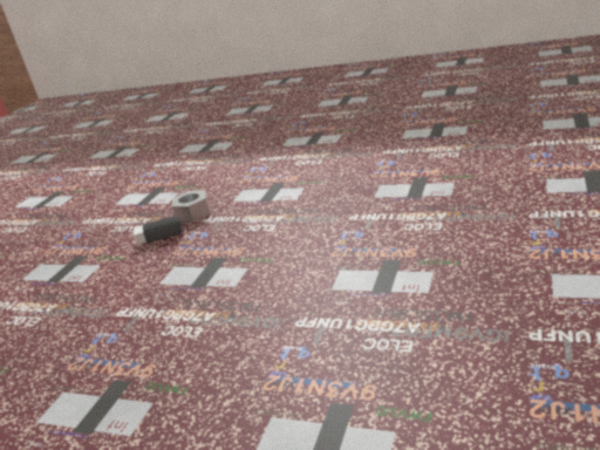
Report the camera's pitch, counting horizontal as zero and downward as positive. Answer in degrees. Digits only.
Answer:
27
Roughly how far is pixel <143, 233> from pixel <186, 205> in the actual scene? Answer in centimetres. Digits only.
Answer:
5.8
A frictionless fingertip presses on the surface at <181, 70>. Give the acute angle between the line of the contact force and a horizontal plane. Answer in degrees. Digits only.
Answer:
0
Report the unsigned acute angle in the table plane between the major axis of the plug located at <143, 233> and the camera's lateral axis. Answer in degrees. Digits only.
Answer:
14
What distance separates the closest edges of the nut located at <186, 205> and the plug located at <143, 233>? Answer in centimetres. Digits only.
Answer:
1.3
